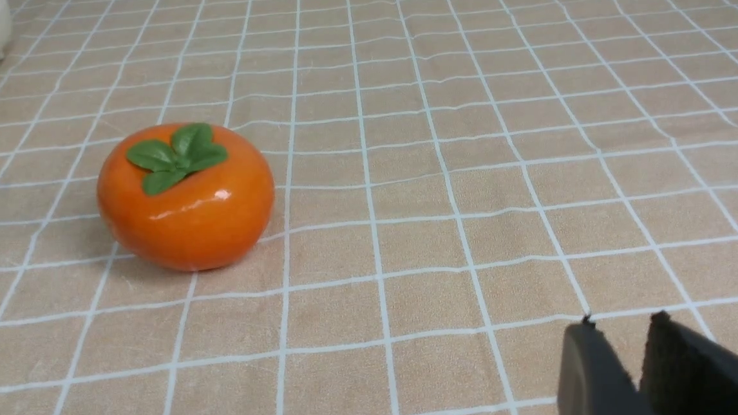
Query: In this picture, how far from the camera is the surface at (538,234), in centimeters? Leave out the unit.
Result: 31.3
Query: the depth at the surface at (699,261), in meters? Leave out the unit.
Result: 0.288
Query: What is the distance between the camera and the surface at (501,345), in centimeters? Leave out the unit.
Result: 26.1
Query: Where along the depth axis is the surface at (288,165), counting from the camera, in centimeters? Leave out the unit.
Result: 37.8
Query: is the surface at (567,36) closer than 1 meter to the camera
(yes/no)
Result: Yes.
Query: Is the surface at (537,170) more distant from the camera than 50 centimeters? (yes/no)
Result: No.
